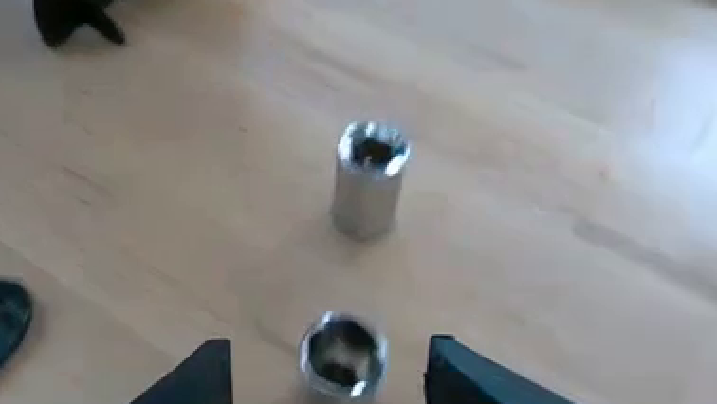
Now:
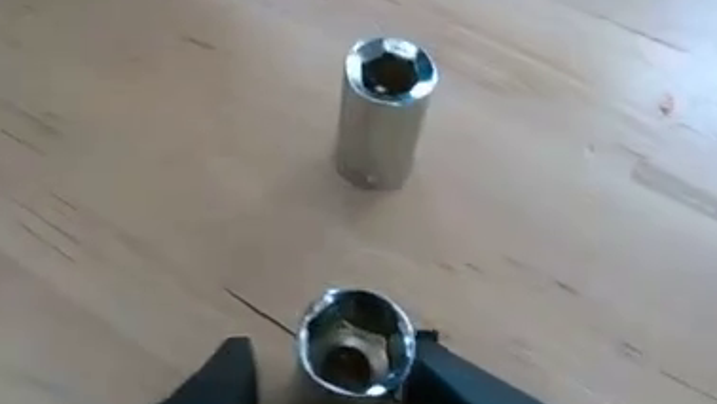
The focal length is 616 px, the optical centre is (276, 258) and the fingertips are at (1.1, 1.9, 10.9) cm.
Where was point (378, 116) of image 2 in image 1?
[364, 185]
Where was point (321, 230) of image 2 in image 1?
[322, 272]
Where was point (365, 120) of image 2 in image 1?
[354, 187]
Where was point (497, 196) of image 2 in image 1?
[464, 246]
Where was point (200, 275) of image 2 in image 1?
[226, 306]
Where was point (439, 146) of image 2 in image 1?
[417, 204]
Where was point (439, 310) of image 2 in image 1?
[418, 334]
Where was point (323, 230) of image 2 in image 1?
[324, 272]
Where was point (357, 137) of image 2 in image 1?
[349, 200]
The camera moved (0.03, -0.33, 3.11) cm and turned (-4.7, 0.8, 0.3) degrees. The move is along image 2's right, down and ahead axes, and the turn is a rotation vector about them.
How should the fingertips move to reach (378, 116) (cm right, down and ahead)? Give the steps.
In image 1: (364, 185)
Lens distortion: small
With the camera's turn undone = (364, 185) rotated by (4.7, -0.8, -0.3) degrees = (356, 133)
Shift in x = 356 − 378 = -22 px
Pixels from centre = 356 − 276 = 80 px
Depth = (focal length × move right − pixels from centre × move ahead) / shift = (616 × 0.03 − 80 × 3.11) / (-22) = (18.48 − 248.8) / (-22) = -230.32 / (-22) = 10.5 cm
Right of the camera = (x − centre x) × depth / focal length = (378 − 276) × 10.5 / 616 = 1.7 cm
Down from the camera = (y − centre y) × depth / focal length = (116 − 258) × 10.5 / 616 = -2.4 cm
Offset = (right, down, depth) − fingertips = (1.7, -2.4, 10.5) − (1.1, 1.9, 10.9) = (0.6, -4.3, -0.4) cm
Between the fingers? no
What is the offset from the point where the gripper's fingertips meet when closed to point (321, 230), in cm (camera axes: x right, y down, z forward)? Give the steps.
In image 1: (322, 272)
Lens distortion: small
With the camera's turn undone = (322, 272) rotated by (4.7, -0.8, -0.3) degrees = (313, 221)
Shift in y = 221 − 230 = -9 px, too small to triangulate
Depth by eye ≈ 12.4 cm
Right of the camera = (x − centre x) × depth / focal length = (321 − 276) × 12.4 / 616 = 0.9 cm
Down from the camera = (y − centre y) × depth / focal length = (230 − 258) × 12.4 / 616 = -0.6 cm
Offset = (right, down, depth) − fingertips = (0.9, -0.6, 12.4) − (1.1, 1.9, 10.9) = (-0.2, -2.5, 1.5) cm
Between the fingers? no
